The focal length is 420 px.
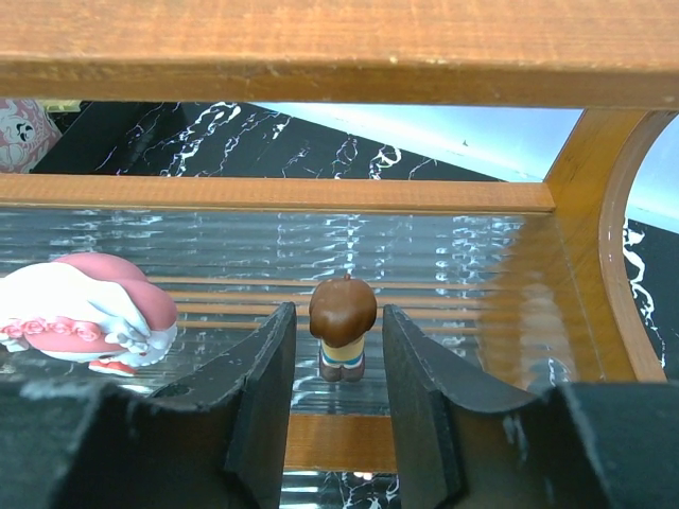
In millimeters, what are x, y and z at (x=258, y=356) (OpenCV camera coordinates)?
(-20, 22, 96)

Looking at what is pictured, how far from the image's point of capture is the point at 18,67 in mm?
63

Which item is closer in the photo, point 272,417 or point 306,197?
point 272,417

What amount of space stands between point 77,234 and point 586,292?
0.833 feet

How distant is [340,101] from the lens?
6.7 centimetres

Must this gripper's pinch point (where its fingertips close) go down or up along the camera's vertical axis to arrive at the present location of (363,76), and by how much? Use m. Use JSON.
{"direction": "up", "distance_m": 0.047}

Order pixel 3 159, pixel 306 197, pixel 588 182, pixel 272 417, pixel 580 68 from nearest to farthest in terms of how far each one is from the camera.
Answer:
pixel 580 68, pixel 272 417, pixel 588 182, pixel 306 197, pixel 3 159

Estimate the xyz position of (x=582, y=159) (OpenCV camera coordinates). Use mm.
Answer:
(111, -46, 191)

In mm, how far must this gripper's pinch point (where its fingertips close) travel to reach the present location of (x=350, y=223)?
84

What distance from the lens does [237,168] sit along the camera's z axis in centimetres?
45.0

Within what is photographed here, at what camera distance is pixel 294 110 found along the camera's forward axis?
501mm

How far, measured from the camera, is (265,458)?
0.091m

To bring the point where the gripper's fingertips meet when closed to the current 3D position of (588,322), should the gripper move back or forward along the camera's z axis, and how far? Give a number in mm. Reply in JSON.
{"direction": "forward", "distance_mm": 36}

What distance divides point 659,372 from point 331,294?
0.126 m

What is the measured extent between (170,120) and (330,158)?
0.664ft

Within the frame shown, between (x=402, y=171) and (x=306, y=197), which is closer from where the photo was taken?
(x=306, y=197)

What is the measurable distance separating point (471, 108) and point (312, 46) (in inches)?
16.75

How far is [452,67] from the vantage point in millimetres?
61

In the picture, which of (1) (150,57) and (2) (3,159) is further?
(2) (3,159)

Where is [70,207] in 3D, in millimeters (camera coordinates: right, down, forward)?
(-147, -28, 222)

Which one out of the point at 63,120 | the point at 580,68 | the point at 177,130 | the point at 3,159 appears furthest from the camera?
the point at 177,130

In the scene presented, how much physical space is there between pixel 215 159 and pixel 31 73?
41.2 cm

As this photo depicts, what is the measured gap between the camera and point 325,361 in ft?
0.539

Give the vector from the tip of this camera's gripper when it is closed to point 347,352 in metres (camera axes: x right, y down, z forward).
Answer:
(0.003, 0.015, 0.005)

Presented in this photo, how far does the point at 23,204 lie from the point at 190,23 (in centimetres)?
21.7

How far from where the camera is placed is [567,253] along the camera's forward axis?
20.4 centimetres

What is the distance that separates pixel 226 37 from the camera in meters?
0.063
